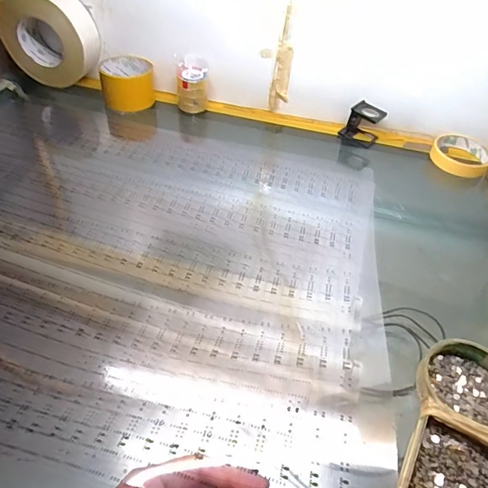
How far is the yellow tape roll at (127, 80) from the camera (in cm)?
66.8
